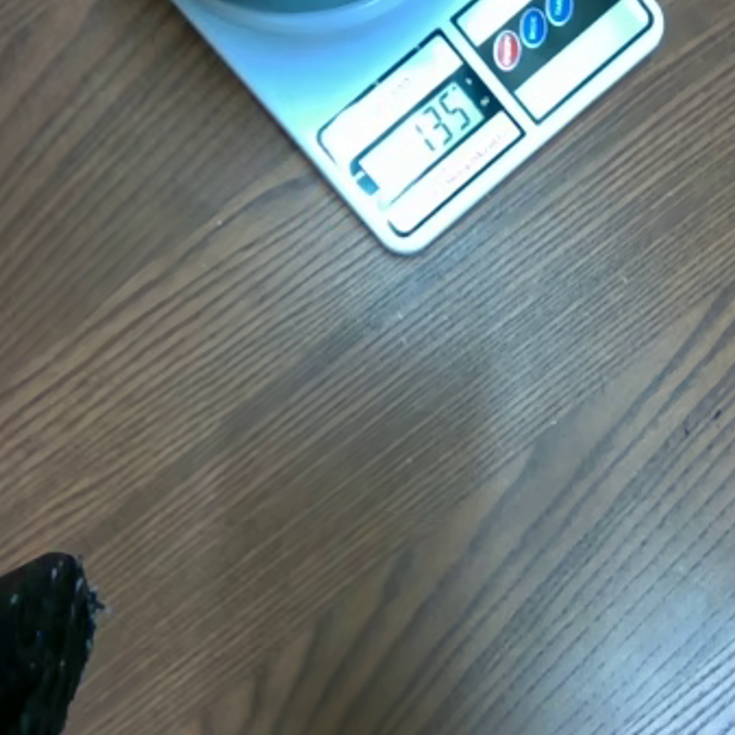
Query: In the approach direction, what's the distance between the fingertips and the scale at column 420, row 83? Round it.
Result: 23 centimetres
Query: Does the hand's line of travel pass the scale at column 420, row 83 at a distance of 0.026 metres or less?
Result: no
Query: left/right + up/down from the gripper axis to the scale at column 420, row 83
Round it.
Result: 1 centimetre left and 4 centimetres up
